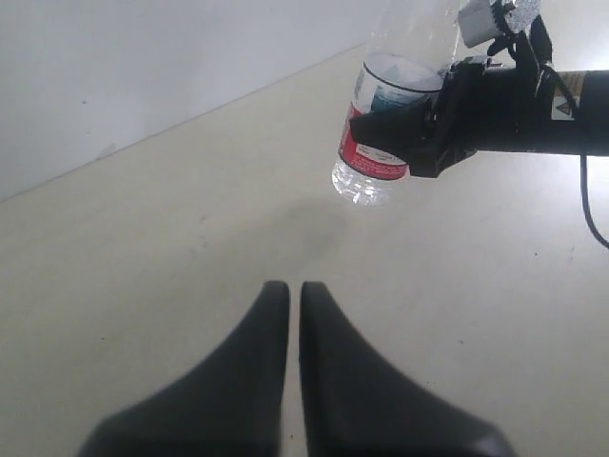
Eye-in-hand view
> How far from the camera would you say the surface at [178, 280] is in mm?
~381 millimeters
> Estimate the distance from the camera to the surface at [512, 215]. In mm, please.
~497 millimeters
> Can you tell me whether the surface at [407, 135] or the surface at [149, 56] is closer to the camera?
the surface at [407, 135]
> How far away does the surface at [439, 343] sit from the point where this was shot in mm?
~379 millimeters
